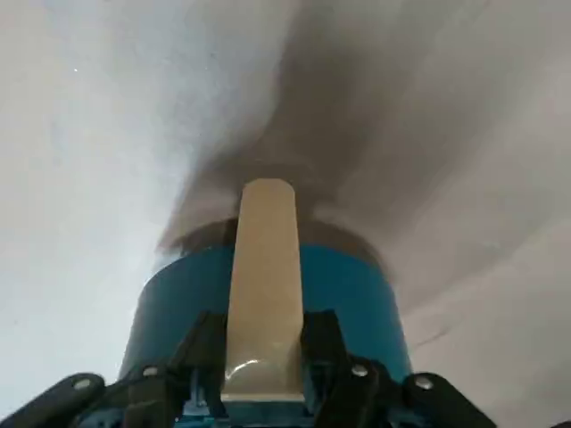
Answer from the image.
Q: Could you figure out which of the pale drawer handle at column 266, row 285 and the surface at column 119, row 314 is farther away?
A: The surface at column 119, row 314
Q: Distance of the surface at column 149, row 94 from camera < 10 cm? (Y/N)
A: N
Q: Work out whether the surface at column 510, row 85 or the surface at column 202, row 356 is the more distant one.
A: The surface at column 510, row 85
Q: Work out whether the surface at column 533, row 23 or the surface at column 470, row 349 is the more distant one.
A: The surface at column 470, row 349
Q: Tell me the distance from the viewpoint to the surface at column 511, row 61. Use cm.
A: 18 cm
